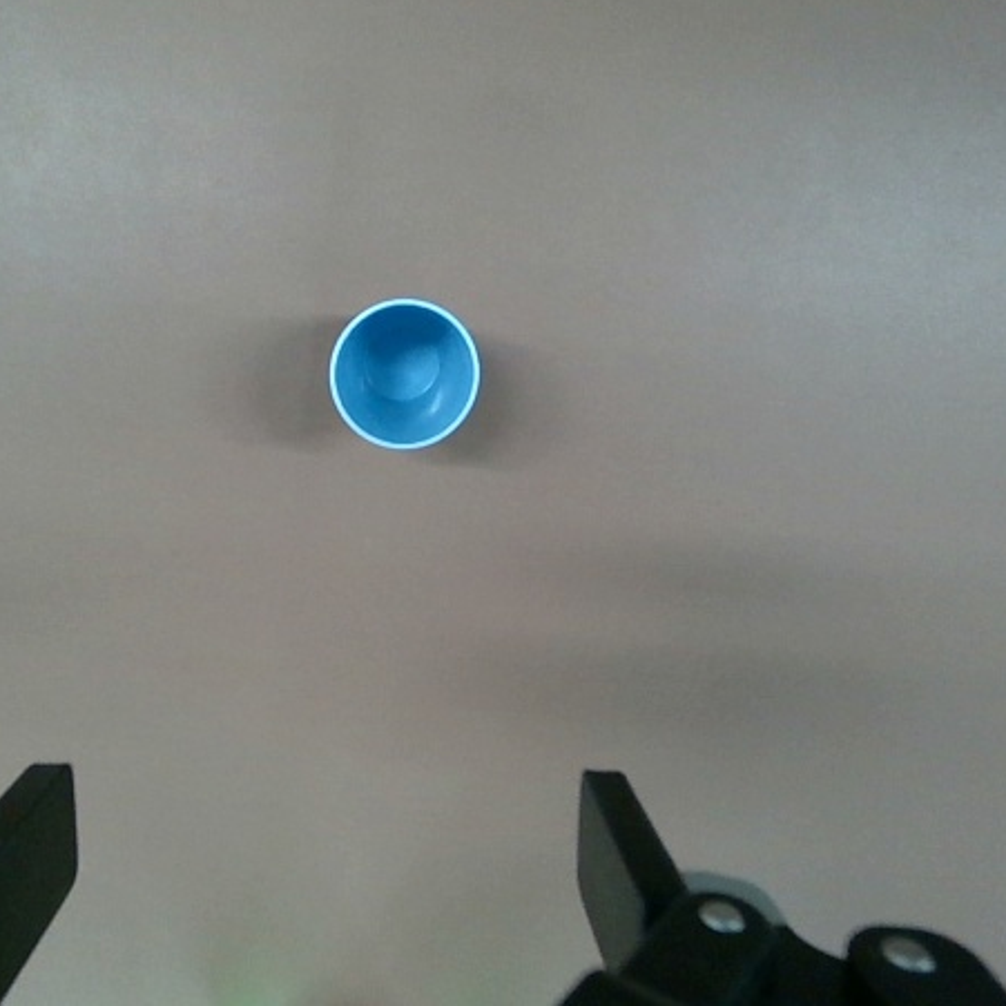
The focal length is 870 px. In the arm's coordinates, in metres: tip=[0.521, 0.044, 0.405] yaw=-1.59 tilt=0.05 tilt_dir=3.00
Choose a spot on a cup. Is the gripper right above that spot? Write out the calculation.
Cup: pixel (402, 358)
Going straight down, the gripper lands at: (372, 463)
Offset right in the image ≈ 0.020 m
Offset up in the image ≈ 0.068 m
Image right, in the arm's axes = (cos(yaw), sin(yaw)) = (cos(-1.59), sin(-1.59)) = (-0.019, -1.000)
Image up, in the arm's axes = (-sin(yaw), cos(yaw)) = (1.000, -0.019)
Move = offset right × image right + offset up × image up = 0.020 × (-0.019, -1.000) + 0.068 × (1.000, -0.019) = (0.068, -0.021) m
New position = tip + move = (0.521, 0.044) + (0.068, -0.021) = (0.589, 0.023) m
Length of the move = √(0.068² + (-0.021)²) = 0.071 m
Lined up (within 0.02 m)? 0.071 ≥ 0.02, so no
